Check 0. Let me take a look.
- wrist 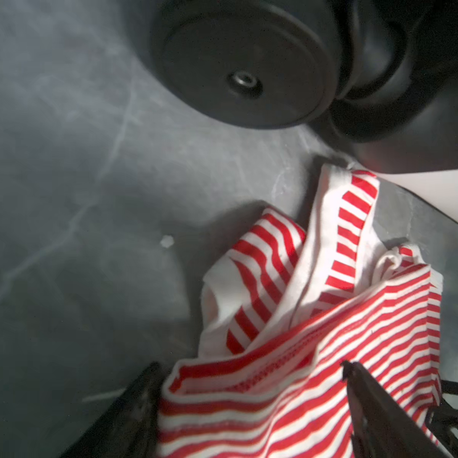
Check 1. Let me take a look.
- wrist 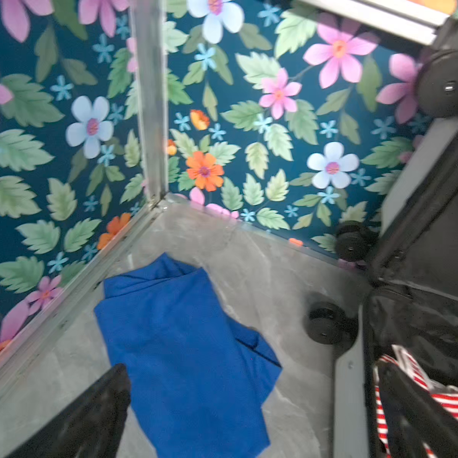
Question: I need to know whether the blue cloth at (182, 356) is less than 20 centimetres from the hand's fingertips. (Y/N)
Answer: N

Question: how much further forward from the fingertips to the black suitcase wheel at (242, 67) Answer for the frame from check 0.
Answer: 2.8 centimetres

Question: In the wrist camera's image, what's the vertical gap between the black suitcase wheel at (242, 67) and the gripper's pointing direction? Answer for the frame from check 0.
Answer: up: 9.5 centimetres

